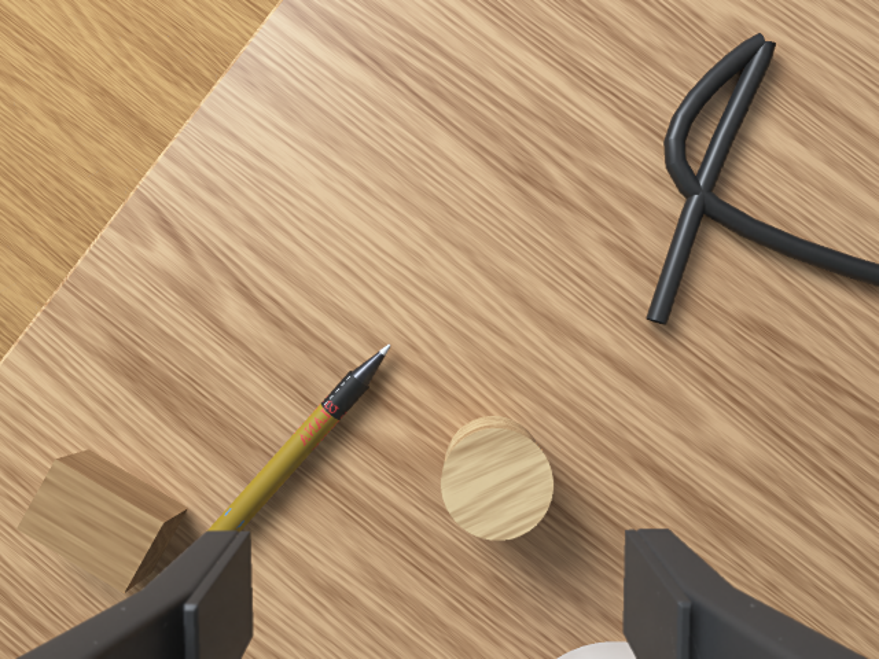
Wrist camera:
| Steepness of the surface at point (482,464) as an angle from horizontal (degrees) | 0 |
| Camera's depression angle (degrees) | 87 |
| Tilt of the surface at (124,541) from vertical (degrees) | 90 |
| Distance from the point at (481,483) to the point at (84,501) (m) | 0.12 |
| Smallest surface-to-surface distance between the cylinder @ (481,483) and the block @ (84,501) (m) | 0.09 |
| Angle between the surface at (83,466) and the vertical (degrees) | 1 |
